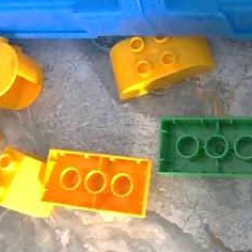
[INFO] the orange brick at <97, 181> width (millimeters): 30
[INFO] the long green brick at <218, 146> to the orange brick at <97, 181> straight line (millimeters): 72
